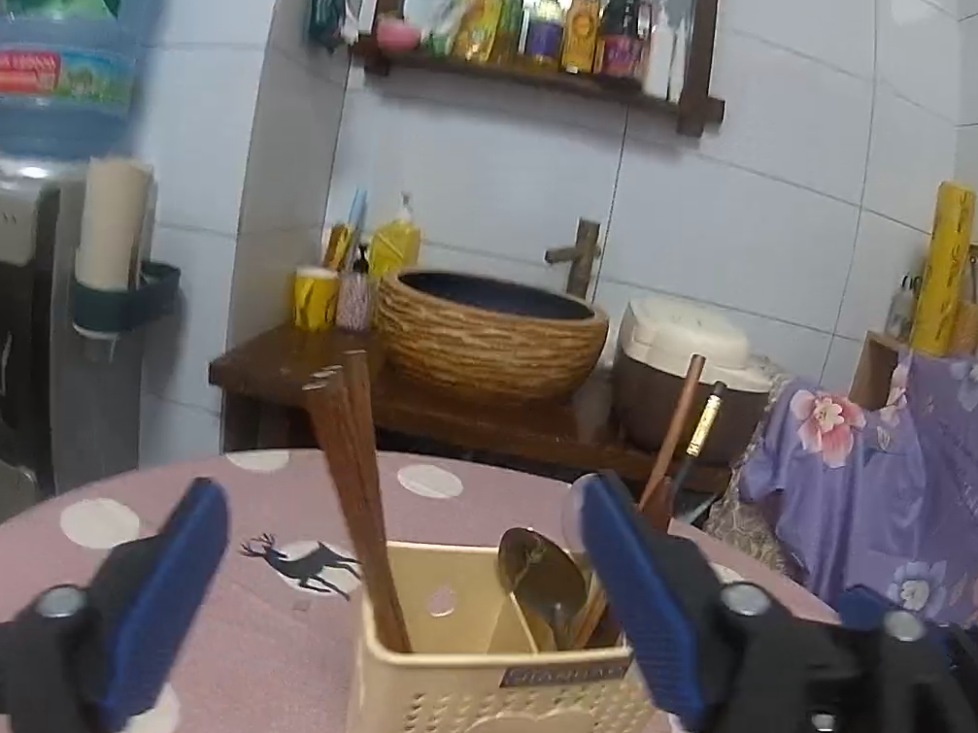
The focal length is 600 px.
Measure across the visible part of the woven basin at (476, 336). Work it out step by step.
Physical size ~ 34.7 cm
Opposite edges: (376, 321), (598, 357)
Apparent size = sqrt((598 - 376)**2 + (357 - 321)**2) = 225 px
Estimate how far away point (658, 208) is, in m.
1.135
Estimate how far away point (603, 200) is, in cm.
115.4
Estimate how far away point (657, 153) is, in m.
1.112
